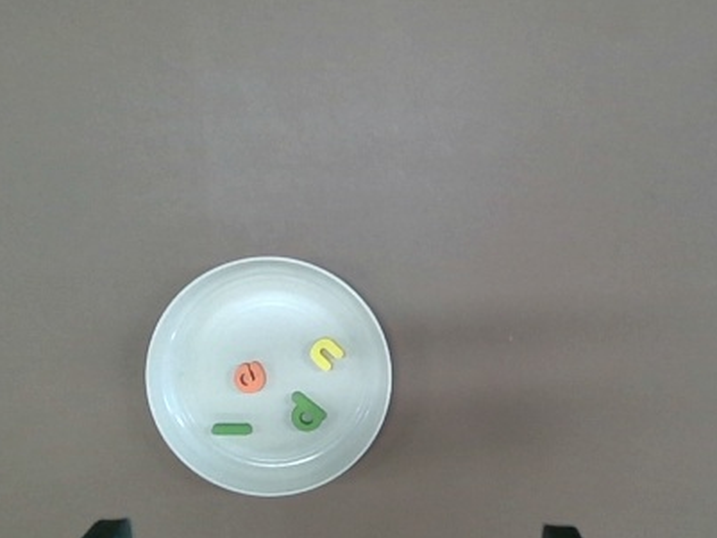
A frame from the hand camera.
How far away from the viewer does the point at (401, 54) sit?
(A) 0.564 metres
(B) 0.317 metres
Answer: A
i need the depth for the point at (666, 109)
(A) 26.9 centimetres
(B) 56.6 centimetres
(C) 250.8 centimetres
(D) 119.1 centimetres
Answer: B
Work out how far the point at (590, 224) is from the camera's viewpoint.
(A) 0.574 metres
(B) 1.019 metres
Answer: A
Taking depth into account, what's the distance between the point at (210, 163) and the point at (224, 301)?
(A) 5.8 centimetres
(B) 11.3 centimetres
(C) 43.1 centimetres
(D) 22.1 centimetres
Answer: B
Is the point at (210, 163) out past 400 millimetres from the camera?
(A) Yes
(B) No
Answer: A
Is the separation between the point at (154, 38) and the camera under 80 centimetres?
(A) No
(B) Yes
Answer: B
